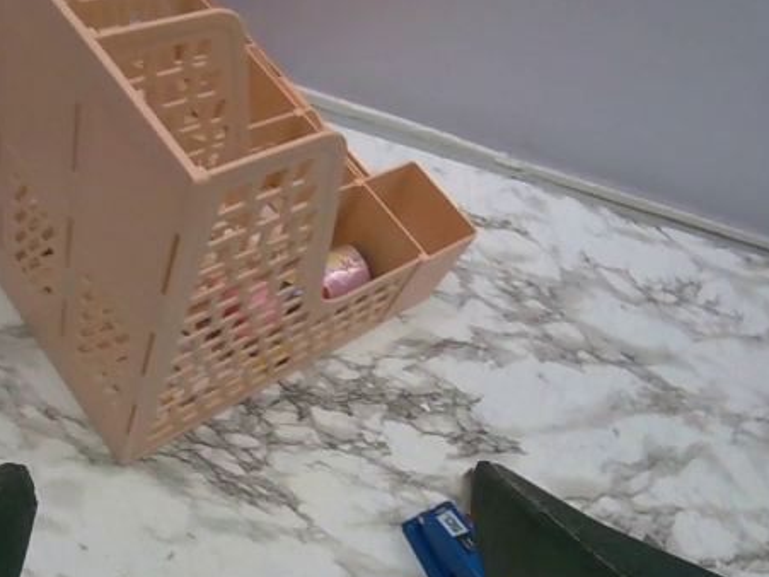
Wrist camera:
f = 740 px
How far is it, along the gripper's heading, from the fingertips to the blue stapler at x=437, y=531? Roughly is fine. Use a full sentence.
Looking down the gripper's axis, the fingertips are behind the blue stapler at x=437, y=531 by 17 cm.
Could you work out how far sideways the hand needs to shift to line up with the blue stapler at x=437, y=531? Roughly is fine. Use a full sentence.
The side offset from the fingertips to the blue stapler at x=437, y=531 works out to 11 cm to the right.
